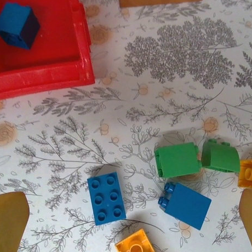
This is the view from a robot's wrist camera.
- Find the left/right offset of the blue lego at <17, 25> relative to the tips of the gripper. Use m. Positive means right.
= -0.133
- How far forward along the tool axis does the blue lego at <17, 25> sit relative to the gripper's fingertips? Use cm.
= 20.2
